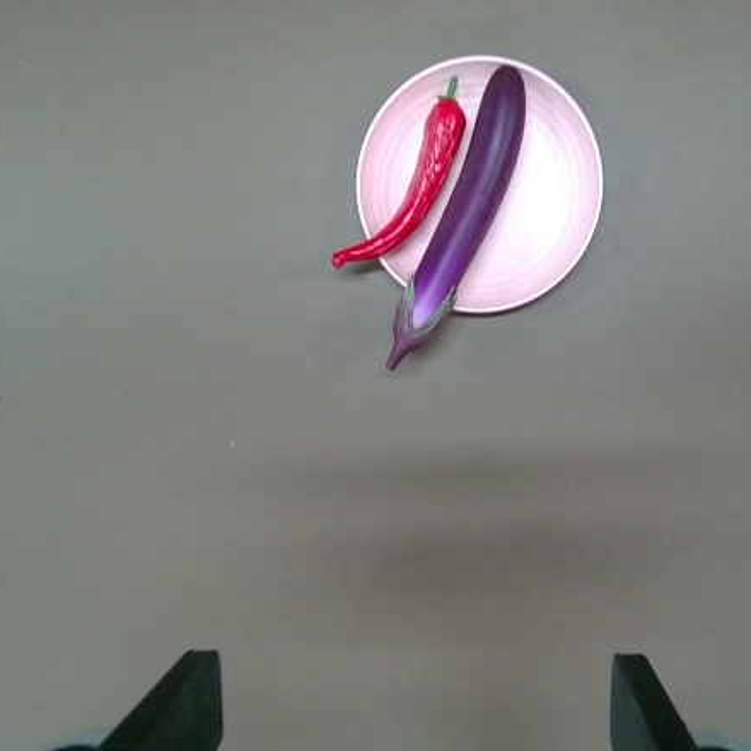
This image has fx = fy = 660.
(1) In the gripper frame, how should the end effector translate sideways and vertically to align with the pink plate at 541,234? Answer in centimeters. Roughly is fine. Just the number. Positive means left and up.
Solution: [-8, 18]
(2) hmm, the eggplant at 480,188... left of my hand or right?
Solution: right
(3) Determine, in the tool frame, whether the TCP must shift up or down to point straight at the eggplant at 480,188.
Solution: up
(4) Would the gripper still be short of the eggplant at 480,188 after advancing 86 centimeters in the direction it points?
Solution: Nope
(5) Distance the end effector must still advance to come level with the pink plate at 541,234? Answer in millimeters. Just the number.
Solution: 401
